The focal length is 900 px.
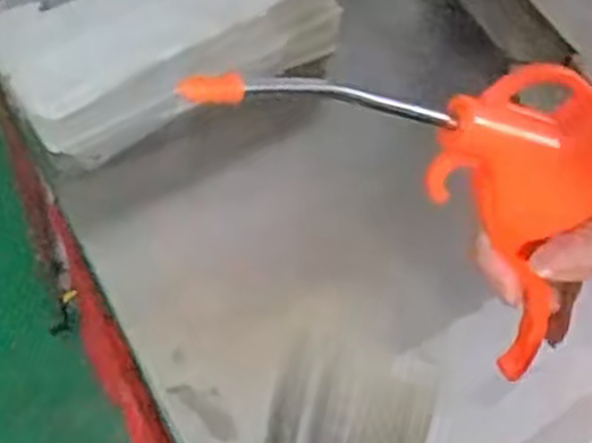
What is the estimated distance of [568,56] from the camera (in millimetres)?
932

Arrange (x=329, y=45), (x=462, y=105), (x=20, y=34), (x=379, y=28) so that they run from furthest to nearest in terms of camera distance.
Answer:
1. (x=379, y=28)
2. (x=329, y=45)
3. (x=20, y=34)
4. (x=462, y=105)

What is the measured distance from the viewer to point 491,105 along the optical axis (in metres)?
0.313

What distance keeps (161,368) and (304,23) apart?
0.387m

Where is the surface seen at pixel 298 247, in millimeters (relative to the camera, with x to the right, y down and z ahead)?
(3, 30, 1018)

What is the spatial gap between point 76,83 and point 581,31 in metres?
0.567

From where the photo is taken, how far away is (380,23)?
3.512 feet

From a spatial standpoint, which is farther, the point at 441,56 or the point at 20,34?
the point at 441,56

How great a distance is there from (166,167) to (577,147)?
2.145ft

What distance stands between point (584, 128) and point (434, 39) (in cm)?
76.5

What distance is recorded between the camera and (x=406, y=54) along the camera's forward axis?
1072 mm

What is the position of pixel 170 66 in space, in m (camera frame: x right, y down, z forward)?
(-0.111, -0.138, 0.792)

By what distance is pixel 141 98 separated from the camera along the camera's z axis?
798 millimetres

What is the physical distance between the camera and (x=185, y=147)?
93.1 centimetres

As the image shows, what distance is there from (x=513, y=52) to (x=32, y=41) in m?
0.543

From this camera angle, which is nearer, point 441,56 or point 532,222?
point 532,222

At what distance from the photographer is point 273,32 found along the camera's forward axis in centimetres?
84.8

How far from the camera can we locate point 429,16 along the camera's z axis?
1.064m

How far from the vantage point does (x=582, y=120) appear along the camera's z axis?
1.066ft

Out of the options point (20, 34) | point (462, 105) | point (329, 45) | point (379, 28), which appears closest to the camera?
point (462, 105)

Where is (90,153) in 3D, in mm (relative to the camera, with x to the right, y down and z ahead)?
(-188, -62, 810)

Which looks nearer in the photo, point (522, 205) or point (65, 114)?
point (522, 205)

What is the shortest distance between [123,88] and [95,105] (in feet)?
0.093
